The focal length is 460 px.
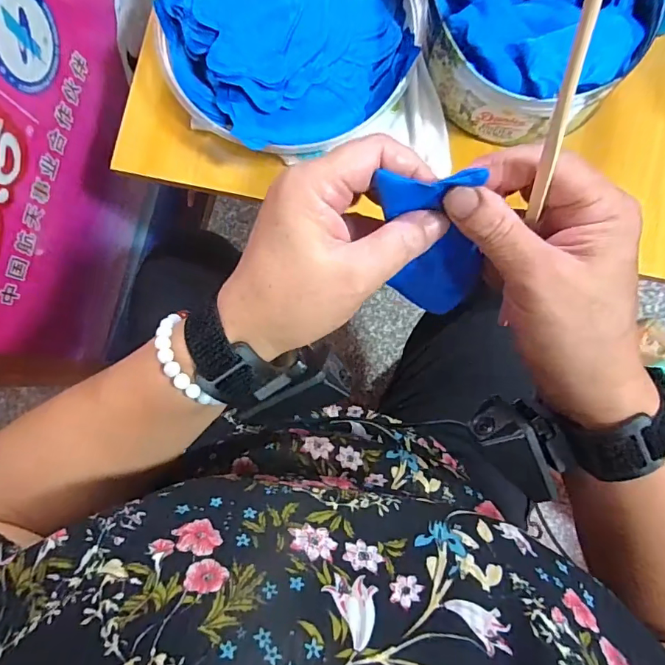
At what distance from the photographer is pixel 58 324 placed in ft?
1.884

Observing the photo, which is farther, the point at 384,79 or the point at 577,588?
the point at 384,79

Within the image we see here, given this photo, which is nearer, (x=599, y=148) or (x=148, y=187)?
(x=599, y=148)

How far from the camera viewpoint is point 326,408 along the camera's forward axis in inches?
16.64

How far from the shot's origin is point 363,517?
23.2 centimetres

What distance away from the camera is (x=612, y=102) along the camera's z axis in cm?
44.4

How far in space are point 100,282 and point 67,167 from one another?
161 mm

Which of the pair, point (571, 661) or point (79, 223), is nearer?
point (571, 661)

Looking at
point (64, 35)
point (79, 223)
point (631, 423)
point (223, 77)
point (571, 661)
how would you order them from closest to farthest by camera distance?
point (571, 661) < point (631, 423) < point (223, 77) < point (64, 35) < point (79, 223)

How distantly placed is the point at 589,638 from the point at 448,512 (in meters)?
0.077

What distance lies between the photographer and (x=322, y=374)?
25.8cm

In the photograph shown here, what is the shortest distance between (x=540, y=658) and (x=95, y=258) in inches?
24.83

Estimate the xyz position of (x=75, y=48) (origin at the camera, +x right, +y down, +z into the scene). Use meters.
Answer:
(-0.272, -0.299, 0.505)

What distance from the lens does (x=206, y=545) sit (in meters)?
0.197

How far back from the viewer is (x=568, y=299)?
0.663 feet

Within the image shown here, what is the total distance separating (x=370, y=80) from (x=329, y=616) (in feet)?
1.428

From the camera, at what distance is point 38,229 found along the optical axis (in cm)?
50.5

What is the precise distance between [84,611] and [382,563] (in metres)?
0.123

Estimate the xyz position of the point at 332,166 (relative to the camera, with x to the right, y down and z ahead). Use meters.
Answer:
(0.000, -0.075, 0.213)

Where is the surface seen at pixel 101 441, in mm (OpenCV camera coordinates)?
(-126, 60, 253)

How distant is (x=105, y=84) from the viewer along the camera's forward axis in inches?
21.78

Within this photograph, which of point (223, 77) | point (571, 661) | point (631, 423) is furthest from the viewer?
point (223, 77)
